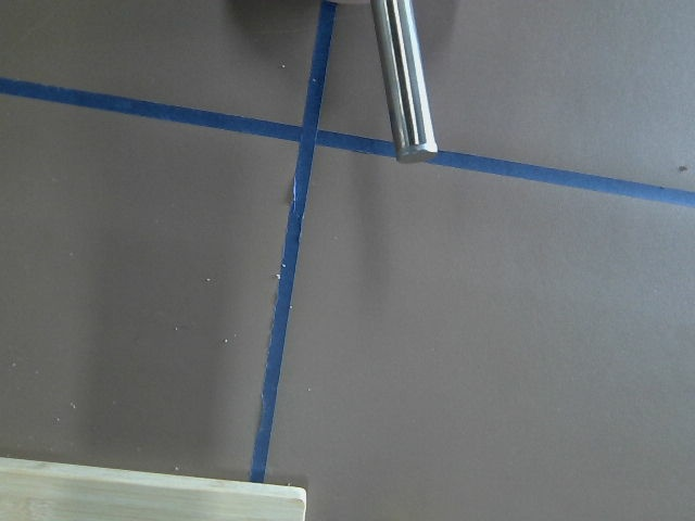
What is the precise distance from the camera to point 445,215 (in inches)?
13.41

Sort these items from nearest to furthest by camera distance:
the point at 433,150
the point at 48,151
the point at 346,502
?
the point at 433,150 < the point at 48,151 < the point at 346,502

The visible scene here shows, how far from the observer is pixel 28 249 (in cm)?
32.7

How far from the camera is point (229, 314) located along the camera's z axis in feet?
1.11

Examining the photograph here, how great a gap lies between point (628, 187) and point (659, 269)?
0.06m

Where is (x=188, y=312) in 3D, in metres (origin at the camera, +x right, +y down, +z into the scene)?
(-0.107, 0.036, 0.336)

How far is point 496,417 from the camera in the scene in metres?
0.35

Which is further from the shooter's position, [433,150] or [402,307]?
[402,307]

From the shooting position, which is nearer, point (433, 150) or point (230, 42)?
point (433, 150)

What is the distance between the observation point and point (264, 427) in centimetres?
34.4

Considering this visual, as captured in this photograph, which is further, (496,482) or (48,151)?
(496,482)

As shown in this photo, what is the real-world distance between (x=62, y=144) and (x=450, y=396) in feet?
1.01

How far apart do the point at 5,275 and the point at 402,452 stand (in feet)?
0.95

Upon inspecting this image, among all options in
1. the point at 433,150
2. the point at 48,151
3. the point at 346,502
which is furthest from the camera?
the point at 346,502

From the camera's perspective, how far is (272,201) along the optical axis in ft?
1.09

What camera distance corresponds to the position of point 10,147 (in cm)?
32.1

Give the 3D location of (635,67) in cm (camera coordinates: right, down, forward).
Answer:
(19.5, -13.0, 34.0)

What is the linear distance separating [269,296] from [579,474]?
25.5cm

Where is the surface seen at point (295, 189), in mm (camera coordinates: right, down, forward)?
(-35, -46, 334)

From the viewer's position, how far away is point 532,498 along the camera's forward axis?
35.9 centimetres

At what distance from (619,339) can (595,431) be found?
6.8 cm

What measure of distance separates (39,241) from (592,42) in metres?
0.39

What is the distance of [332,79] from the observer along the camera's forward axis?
330mm
